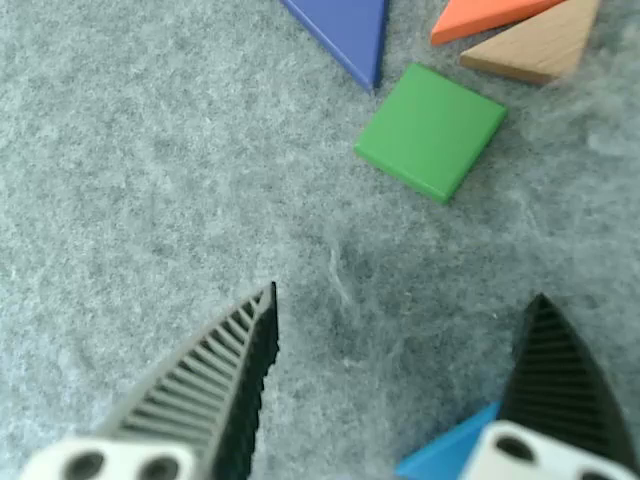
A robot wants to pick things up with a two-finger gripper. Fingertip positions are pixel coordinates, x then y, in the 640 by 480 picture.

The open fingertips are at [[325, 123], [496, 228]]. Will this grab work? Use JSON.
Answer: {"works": true}

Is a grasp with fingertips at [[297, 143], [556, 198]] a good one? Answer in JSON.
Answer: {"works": true}

